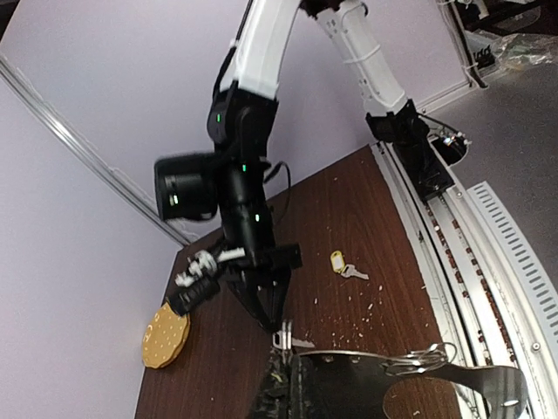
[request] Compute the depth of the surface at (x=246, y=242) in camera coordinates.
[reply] about 31.8 cm
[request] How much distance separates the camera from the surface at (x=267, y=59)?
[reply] about 29.8 cm
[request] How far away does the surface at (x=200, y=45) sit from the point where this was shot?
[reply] about 57.2 cm
